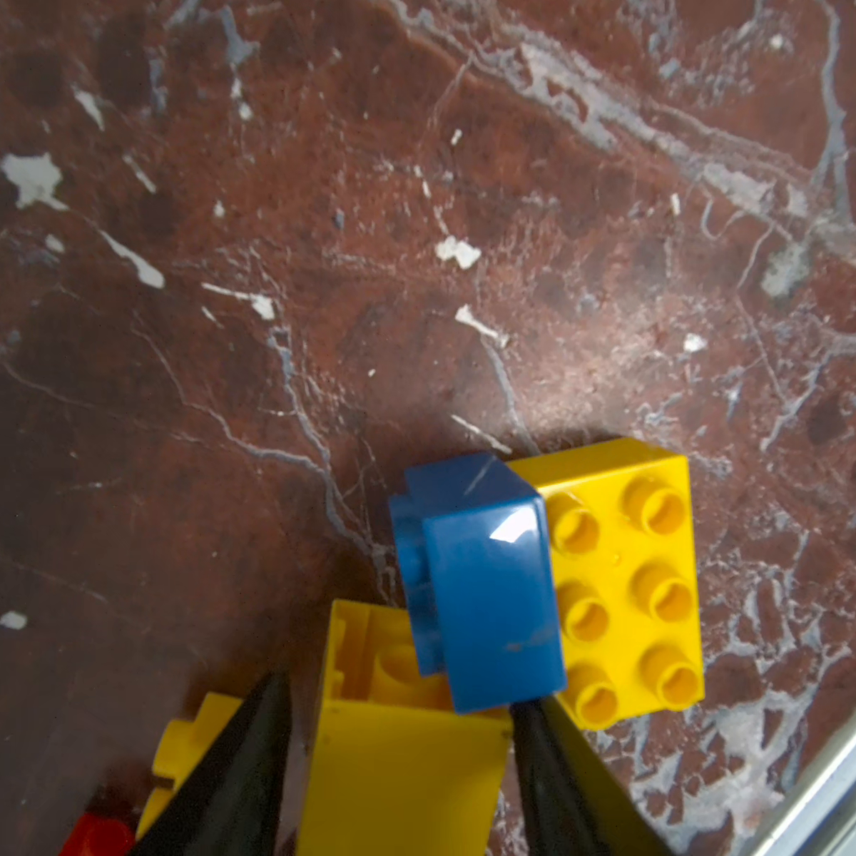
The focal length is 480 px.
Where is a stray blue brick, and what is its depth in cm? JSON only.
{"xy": [468, 515], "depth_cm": 7.4}
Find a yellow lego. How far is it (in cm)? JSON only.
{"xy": [406, 768], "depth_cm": 7.9}
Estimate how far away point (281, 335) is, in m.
0.10
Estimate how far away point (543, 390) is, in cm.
10.5
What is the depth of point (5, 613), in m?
0.10
